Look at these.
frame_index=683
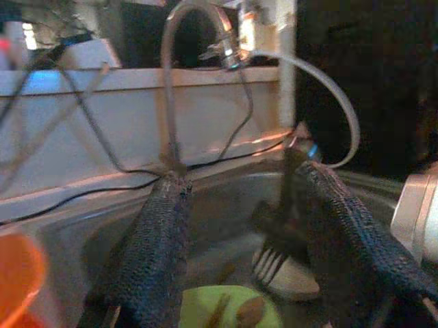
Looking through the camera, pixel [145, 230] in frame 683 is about 6.9 centimeters away.
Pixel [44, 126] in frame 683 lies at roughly 44.1 centimeters from the camera.
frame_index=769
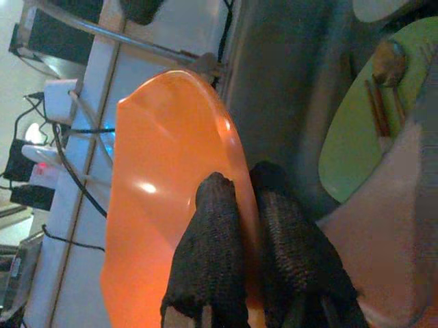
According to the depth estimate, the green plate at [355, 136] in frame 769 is 37.4 centimeters from the camera.
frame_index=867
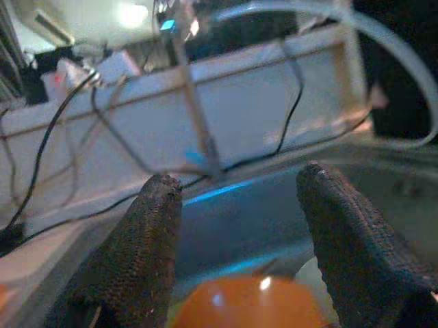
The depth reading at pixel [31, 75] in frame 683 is 40.9 centimeters.
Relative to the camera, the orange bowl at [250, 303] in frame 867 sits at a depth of 37.8 centimeters.
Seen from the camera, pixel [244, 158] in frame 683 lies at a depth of 72.4 centimeters.
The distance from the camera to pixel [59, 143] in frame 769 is 46.8 centimeters.
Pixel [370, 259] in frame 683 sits 6.1 centimeters from the camera.
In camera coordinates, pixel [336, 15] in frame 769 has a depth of 48.0 centimeters.
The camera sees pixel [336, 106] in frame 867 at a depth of 62.6 centimeters.
